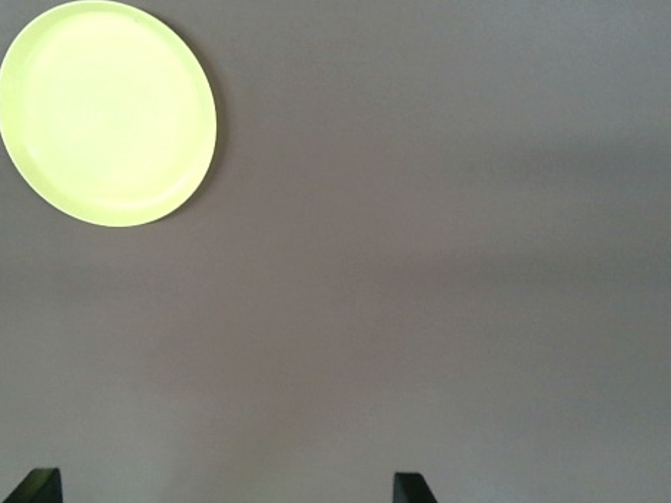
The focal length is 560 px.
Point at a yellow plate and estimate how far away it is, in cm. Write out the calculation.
Position in the image: (103, 96)
Opposite edges: (23, 30), (188, 195)
Size in the image = sqrt((188 - 23)**2 + (195 - 30)**2) = 233 px
Actual size ~ 18.5 cm
Depth = focal length * actual size / size in the image = 560 * 18.5 / 233 = 44.5 cm
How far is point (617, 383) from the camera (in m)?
0.580
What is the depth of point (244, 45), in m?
0.458
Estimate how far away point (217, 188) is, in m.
0.508
